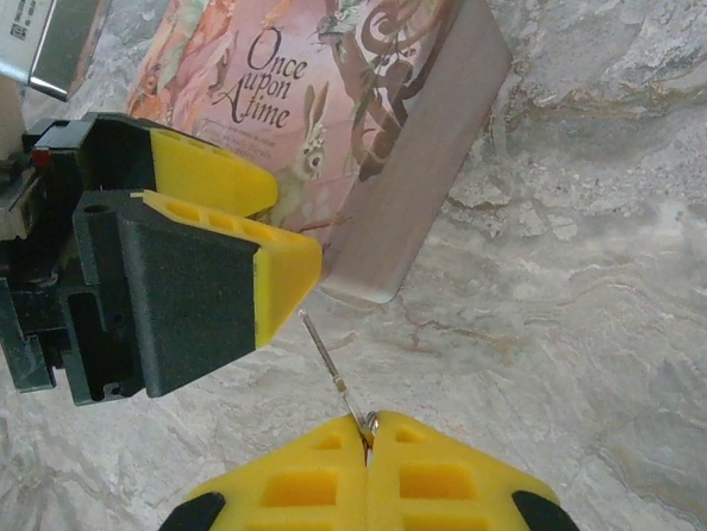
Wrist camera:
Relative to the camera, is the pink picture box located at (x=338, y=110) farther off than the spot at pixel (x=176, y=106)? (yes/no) no
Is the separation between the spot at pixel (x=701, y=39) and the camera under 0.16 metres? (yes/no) no
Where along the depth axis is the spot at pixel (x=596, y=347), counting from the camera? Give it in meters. I'd say 0.217 metres.
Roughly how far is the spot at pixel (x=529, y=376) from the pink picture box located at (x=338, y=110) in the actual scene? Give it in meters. Roughly 0.163 metres.
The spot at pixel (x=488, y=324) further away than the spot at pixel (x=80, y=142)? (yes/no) yes
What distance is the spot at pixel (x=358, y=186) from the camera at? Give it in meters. Looks like 0.215 metres.
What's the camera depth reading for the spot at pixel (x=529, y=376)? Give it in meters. Roughly 0.231 metres.
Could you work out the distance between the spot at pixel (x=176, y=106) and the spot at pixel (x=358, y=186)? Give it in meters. Straight line: 0.173 metres.
